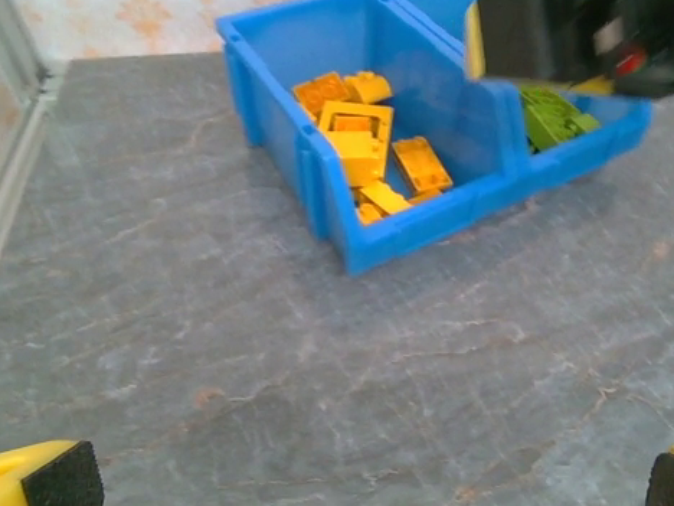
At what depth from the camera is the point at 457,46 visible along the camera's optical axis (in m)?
0.453

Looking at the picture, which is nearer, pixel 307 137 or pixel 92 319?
pixel 307 137

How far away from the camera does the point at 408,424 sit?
1.216 feet

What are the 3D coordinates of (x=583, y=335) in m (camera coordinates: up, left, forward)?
(-0.061, -0.183, 0.409)

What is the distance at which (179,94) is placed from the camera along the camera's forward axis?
61.0 cm

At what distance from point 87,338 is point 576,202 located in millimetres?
417

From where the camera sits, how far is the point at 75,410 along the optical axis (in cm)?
38.4

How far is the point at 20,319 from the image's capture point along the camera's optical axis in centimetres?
43.2

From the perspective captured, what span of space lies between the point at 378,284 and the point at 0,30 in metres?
0.502

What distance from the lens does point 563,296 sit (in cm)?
43.2

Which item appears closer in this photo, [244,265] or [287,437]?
[287,437]

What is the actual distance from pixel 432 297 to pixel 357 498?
0.160 m

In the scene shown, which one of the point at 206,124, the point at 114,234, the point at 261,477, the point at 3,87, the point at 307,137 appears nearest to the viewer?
the point at 261,477

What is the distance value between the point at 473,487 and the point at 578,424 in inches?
3.37

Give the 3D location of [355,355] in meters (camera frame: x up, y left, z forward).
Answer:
(-0.073, -0.013, 0.404)

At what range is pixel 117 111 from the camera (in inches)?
23.34

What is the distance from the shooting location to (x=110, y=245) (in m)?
0.476
